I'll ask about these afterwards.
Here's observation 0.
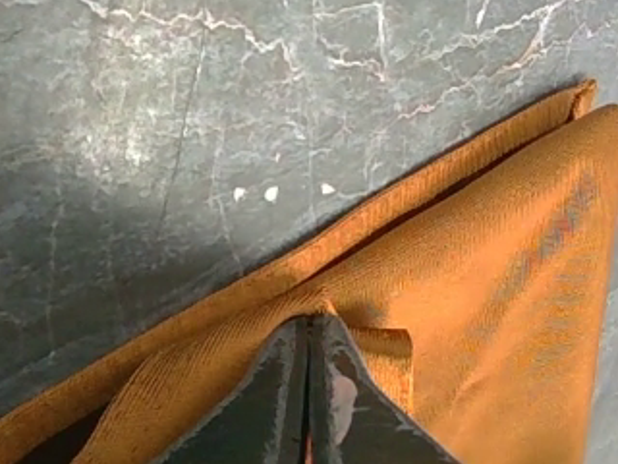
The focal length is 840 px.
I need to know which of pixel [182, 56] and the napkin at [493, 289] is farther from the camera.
The napkin at [493, 289] is the farther one.
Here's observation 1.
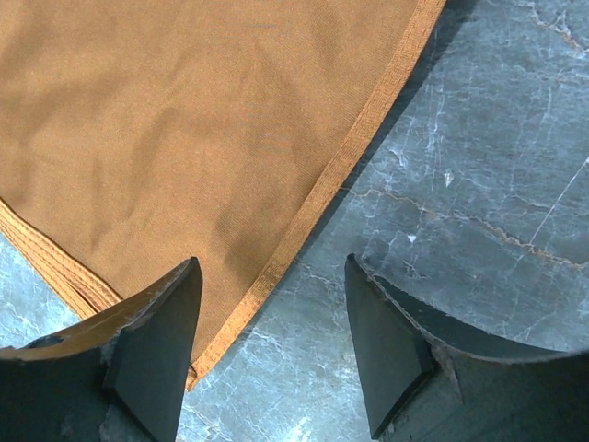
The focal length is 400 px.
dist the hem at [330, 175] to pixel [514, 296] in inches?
About 3.0 inches apart.
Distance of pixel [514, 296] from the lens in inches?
Depth: 5.5 inches.
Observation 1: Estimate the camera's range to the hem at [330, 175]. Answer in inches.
I'd say 5.7 inches.
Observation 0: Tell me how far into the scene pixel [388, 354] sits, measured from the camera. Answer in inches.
Its depth is about 6.6 inches.
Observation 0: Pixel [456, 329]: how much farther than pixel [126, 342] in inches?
2.6 inches more distance.
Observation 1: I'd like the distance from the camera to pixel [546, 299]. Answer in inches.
Around 5.4 inches.
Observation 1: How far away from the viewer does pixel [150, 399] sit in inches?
3.5 inches from the camera.
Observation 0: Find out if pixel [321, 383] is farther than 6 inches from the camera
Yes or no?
no
